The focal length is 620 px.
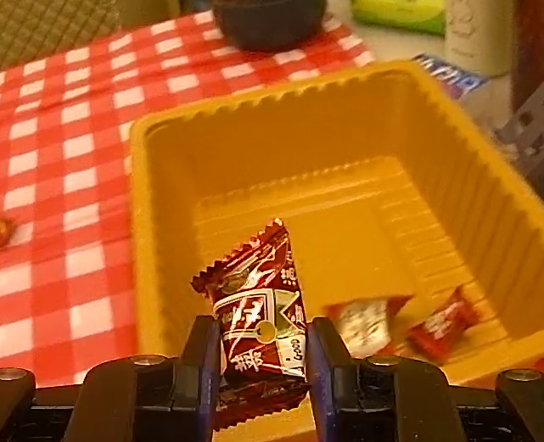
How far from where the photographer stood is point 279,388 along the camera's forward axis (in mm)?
132

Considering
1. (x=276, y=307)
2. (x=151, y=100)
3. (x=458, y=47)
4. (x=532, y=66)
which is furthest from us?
(x=151, y=100)

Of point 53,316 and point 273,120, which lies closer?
point 53,316

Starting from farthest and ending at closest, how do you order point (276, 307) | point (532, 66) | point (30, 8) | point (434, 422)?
1. point (30, 8)
2. point (532, 66)
3. point (276, 307)
4. point (434, 422)

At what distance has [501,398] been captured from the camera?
8.8 cm

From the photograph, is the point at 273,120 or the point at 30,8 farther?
the point at 30,8

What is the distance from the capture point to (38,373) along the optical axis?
362 millimetres

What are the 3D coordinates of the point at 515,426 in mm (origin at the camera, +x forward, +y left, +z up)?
(81, -34, -29)

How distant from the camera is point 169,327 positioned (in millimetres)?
305

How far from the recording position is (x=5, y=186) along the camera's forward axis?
0.52 m

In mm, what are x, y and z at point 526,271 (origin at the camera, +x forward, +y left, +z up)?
(314, -133, -28)

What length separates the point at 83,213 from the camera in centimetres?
47.5

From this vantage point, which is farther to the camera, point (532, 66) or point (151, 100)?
point (151, 100)

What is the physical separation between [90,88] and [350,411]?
608 mm

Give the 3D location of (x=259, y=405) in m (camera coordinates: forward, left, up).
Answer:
(0.134, 0.003, -0.040)

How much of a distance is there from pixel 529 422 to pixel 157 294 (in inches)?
9.86

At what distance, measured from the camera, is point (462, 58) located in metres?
0.54

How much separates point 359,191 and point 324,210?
31mm

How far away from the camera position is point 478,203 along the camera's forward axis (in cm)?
36.1

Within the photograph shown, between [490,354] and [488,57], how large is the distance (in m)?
0.36

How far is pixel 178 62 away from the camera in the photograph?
2.139ft

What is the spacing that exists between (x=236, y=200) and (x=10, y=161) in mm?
241
